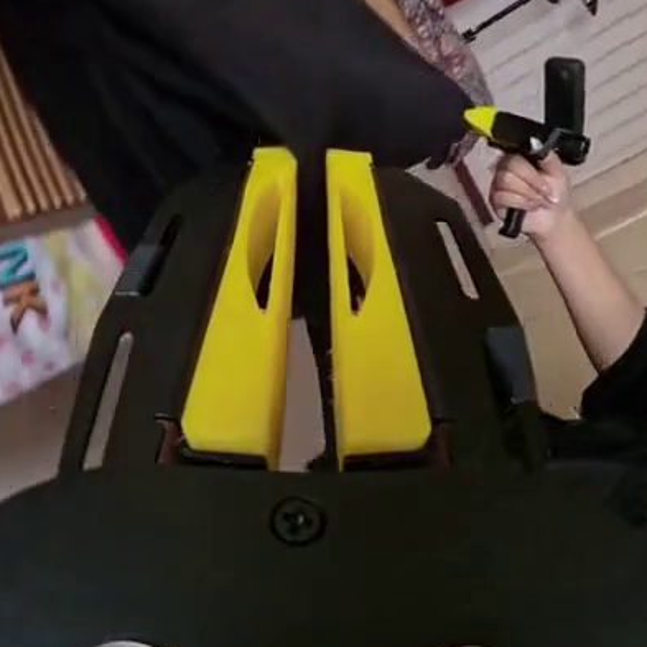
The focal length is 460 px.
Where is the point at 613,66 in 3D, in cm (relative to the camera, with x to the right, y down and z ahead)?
(170.8, -133.5, 209.4)

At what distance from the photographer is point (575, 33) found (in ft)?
6.803

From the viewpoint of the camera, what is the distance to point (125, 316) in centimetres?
8.0

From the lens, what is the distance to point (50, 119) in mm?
240

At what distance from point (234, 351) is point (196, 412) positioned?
0.48 inches

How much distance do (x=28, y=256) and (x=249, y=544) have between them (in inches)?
9.94

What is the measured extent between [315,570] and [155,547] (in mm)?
19

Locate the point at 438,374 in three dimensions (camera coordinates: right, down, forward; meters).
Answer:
(0.019, 0.009, 0.078)

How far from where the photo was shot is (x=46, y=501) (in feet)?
0.186

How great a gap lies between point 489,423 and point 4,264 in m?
0.260

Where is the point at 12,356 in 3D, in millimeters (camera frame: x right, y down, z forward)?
(-178, 31, 243)

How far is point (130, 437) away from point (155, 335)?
1.8 centimetres

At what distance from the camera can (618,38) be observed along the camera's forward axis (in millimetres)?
1986

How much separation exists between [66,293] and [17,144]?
9.8 centimetres

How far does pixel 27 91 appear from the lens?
9.46 inches

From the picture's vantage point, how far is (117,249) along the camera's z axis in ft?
0.981

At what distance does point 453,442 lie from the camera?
0.071 metres

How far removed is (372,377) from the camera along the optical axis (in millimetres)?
77
